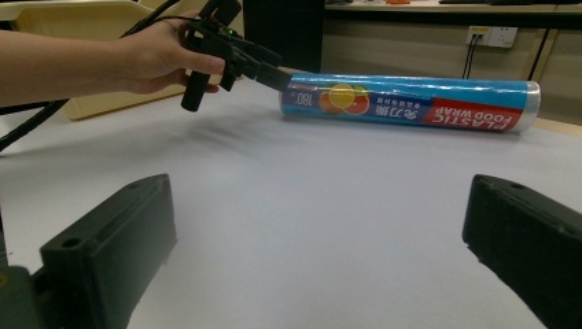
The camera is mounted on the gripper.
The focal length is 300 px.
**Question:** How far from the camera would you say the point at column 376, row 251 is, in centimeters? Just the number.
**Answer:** 20.5

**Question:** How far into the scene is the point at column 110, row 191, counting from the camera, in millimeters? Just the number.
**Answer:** 282

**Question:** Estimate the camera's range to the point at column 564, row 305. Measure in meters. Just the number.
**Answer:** 0.063

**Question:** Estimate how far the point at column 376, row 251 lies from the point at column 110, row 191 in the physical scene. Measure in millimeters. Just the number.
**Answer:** 245

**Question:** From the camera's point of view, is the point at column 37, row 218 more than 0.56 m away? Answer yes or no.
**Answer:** No.

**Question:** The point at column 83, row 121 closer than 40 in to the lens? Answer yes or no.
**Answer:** Yes.

